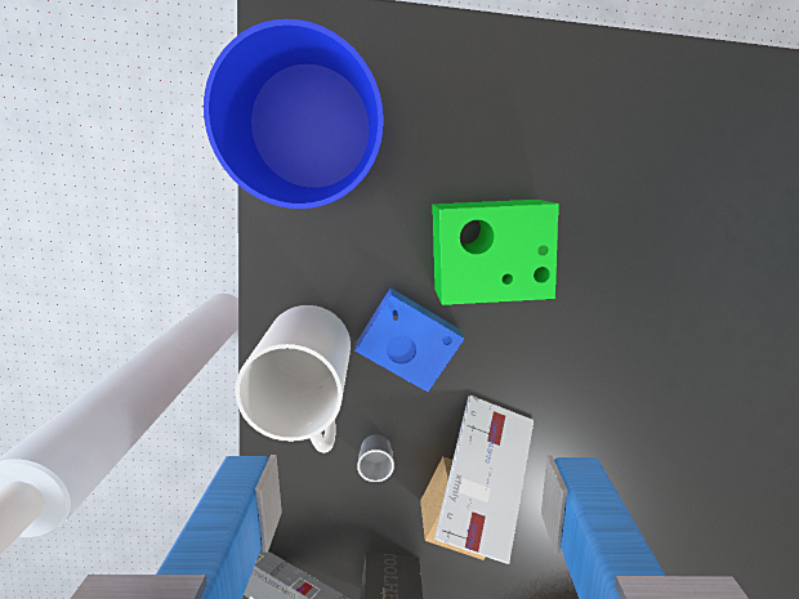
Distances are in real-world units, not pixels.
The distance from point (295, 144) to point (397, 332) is 18.7 centimeters.
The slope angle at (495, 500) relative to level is 41 degrees.
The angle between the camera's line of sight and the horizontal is 76 degrees.
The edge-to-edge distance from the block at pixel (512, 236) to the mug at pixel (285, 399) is 9.4 centimeters.
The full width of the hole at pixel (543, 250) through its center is 0.9 centimeters.
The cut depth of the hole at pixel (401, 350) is 0.5 centimeters.
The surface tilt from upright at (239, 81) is 6 degrees.
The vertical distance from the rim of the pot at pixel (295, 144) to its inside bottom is 8.6 centimeters.
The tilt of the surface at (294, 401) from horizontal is 90 degrees.
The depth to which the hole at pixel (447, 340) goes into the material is 0.4 centimeters.
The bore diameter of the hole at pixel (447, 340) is 0.9 centimeters.
